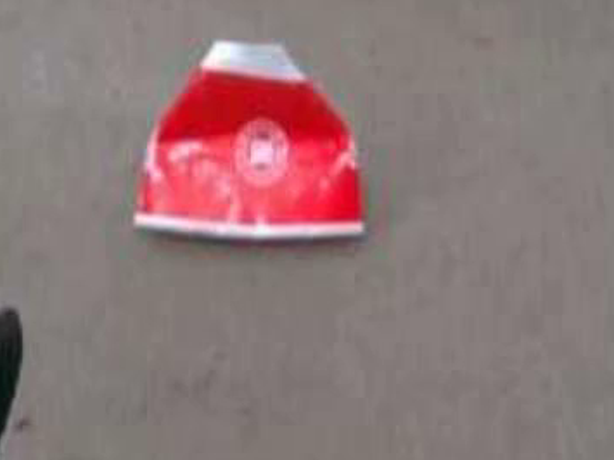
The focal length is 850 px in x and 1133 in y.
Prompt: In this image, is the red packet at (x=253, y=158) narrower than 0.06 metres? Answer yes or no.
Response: no

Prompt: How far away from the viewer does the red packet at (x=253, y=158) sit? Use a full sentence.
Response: In this image, the depth of the red packet at (x=253, y=158) is roughly 61.3 centimetres.

